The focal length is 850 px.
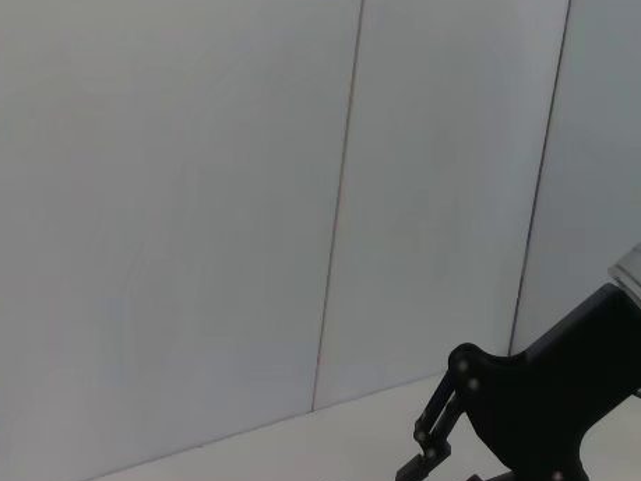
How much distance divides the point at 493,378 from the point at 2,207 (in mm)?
308

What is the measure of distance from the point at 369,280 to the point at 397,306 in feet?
0.203

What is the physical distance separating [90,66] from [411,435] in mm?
432

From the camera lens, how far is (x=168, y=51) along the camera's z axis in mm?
581

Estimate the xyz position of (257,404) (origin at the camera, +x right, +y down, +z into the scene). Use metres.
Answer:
(-0.054, 0.141, 0.727)

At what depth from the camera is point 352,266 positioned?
0.783 m

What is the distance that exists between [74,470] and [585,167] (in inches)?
26.28

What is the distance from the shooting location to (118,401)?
61.3 centimetres

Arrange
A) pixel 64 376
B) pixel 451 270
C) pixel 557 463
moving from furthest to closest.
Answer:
pixel 451 270
pixel 64 376
pixel 557 463

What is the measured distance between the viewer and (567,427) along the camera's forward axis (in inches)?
15.42

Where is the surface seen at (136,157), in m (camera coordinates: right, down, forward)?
(-0.124, -0.056, 0.579)

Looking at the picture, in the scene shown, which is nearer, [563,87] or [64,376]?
[64,376]

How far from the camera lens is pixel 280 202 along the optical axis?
69.2cm

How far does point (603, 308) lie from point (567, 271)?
64.8 cm

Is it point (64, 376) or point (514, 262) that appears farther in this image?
point (514, 262)

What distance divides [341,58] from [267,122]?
9.6 cm

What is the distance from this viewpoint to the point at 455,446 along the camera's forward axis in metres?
0.758

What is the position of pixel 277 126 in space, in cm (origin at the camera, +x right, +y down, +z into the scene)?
(-3.4, -8.9, 67.3)

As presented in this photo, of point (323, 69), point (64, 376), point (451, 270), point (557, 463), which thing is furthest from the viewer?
point (451, 270)

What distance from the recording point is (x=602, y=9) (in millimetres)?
965

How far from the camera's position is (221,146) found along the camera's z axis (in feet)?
2.079

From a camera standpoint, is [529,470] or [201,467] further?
[201,467]

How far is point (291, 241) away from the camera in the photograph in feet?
2.339
